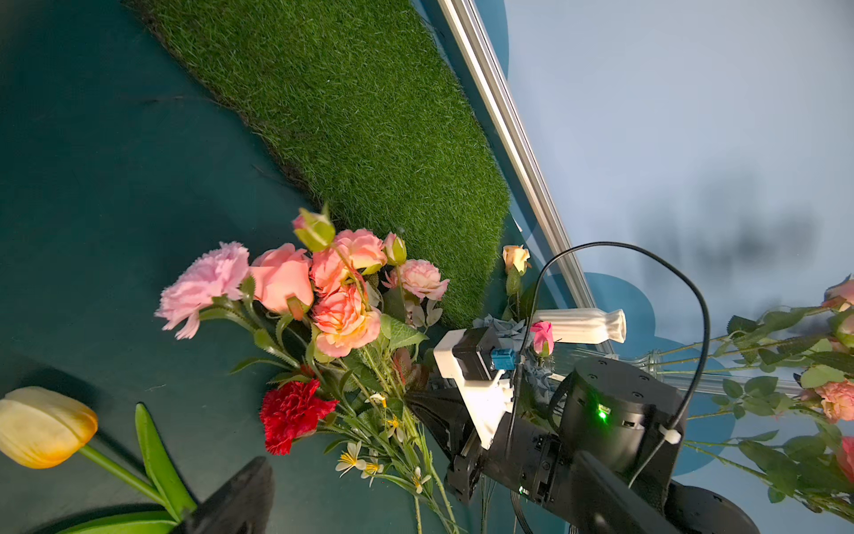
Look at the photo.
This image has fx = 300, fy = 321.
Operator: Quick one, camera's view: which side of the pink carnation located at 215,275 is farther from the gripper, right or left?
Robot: left
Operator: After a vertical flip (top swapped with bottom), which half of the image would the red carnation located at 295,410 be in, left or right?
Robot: left
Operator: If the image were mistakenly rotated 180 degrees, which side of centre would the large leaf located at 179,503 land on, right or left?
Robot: right
